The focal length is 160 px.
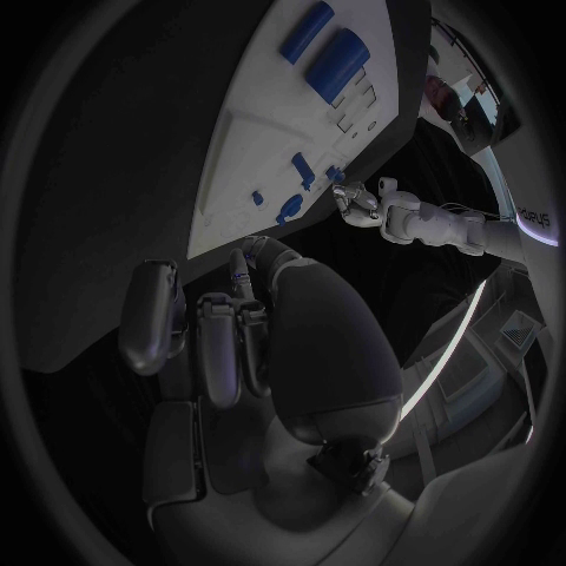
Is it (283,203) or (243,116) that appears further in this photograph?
(283,203)

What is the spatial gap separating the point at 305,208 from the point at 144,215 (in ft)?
1.39

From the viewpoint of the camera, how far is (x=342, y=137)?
22.9 cm

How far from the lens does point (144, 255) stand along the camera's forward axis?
0.530 feet

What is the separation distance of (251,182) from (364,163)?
45.7 centimetres

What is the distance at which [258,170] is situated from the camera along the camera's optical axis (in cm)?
17.2

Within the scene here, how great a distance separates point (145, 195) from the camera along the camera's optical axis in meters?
0.11

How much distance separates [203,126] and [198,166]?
0.04 m

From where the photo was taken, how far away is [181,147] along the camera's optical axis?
10.2 cm

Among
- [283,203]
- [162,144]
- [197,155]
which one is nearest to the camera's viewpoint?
[162,144]

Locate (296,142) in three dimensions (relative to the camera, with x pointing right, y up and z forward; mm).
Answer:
(21, 140, 168)

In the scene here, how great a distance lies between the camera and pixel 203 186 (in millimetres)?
147

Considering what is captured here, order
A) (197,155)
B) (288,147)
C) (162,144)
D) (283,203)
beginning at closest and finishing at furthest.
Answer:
1. (162,144)
2. (197,155)
3. (288,147)
4. (283,203)

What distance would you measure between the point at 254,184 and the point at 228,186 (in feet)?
0.14

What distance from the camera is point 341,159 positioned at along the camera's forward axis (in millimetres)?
306

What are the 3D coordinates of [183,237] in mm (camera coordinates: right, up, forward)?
(-140, 52, 202)

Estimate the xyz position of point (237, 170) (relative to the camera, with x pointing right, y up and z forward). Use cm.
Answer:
(-4.4, 9.5, 14.8)

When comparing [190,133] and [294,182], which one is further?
[294,182]

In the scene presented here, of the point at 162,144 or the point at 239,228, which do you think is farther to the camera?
the point at 239,228

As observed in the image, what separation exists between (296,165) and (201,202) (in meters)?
0.13

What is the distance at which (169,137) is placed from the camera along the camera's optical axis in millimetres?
87

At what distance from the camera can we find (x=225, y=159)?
0.13 m

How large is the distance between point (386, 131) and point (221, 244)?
0.48 m
